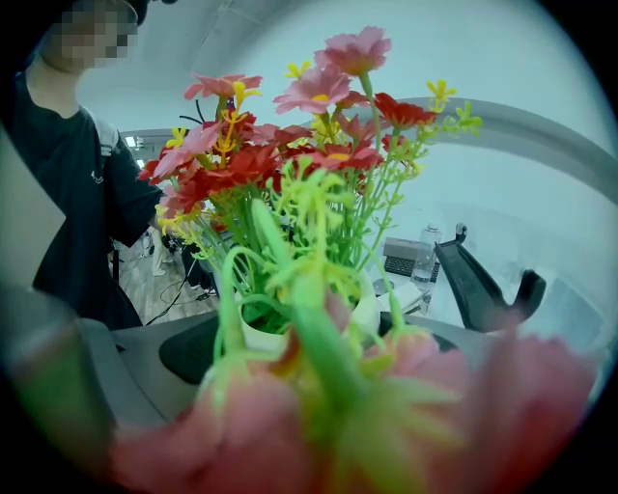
How far away does the surface at (383, 261) sit from the point where this was shot, in cm? Answer: ~61.1 cm.
Figure out whether the surface at (420, 274) or the surface at (377, 213) is nearer the camera. Answer: The surface at (420, 274).
Estimate the camera's range to the surface at (393, 209). (in cm) Answer: ~72.1 cm.
The surface at (377, 213) is how far from the surface at (383, 261), in cm? Answer: ~32.9 cm.
Estimate how far from the lens the surface at (388, 264) is. (in cm) Answer: ~56.3 cm.
